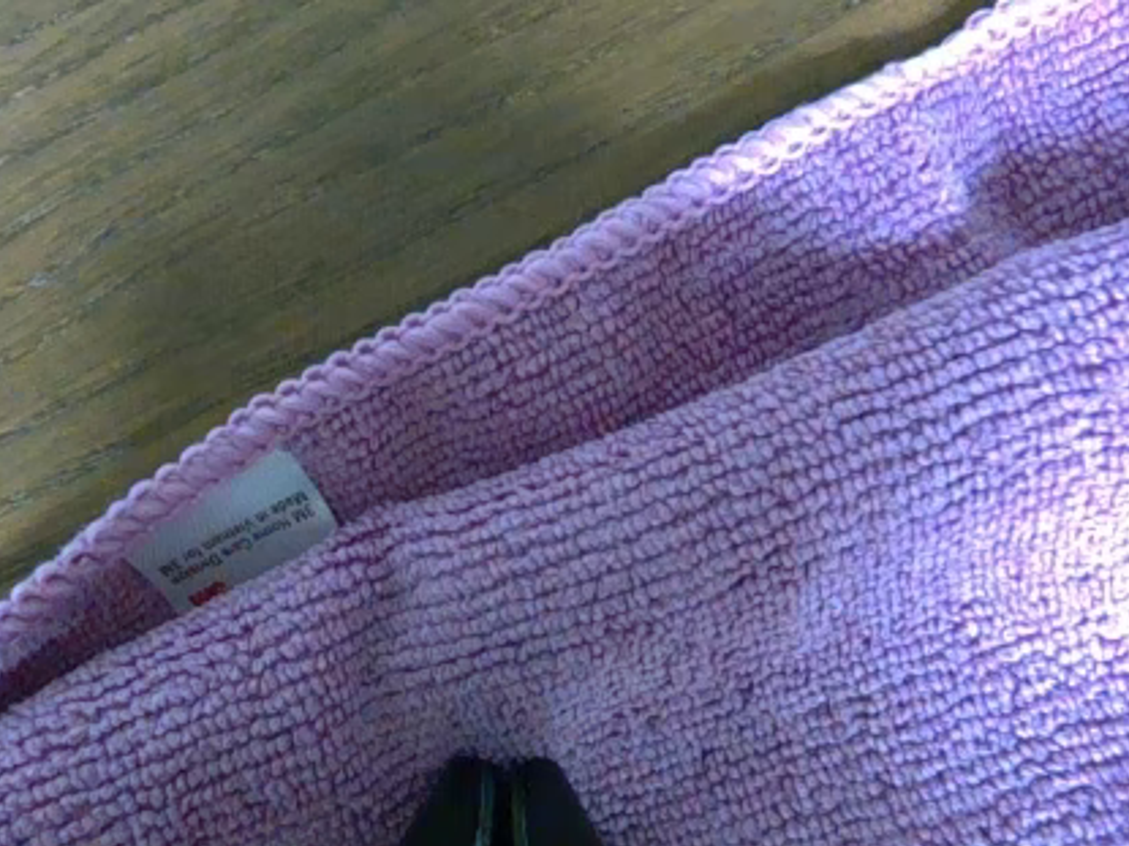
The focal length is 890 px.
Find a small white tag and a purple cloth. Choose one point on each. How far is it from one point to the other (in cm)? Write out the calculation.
Small white tag: at (259, 518), depth ≈ 9.0 cm
Purple cloth: at (847, 485), depth ≈ 8.2 cm
Difference across the image ≈ 5.7 cm
Depth difference = 9.0 − 8.2 = 0.8 cm
Total distance = √(difference across the image² + depth difference²) = √(5.7² + 0.8²) = 5.8 cm
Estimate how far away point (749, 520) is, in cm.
8.4
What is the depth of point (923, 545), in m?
0.084
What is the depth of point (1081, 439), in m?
0.081
